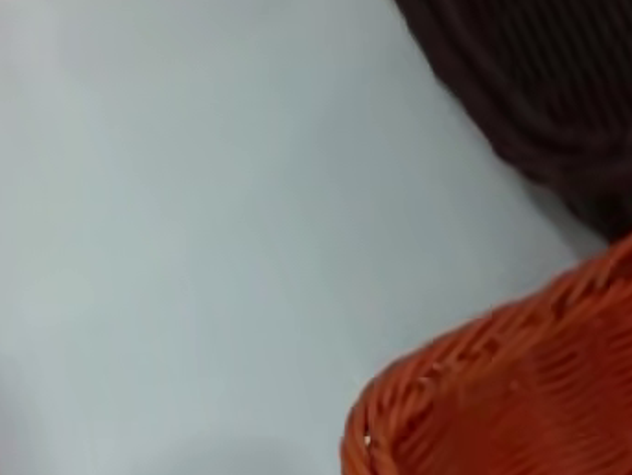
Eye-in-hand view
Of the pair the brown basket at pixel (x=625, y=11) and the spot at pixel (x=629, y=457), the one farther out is the brown basket at pixel (x=625, y=11).
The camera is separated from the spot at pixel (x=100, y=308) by 17.5 inches.
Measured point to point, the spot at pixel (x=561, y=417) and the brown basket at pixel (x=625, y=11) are 8.5 inches apart.
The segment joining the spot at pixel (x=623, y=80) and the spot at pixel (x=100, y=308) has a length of 9.0 inches.
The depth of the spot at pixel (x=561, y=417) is 12.9 inches.
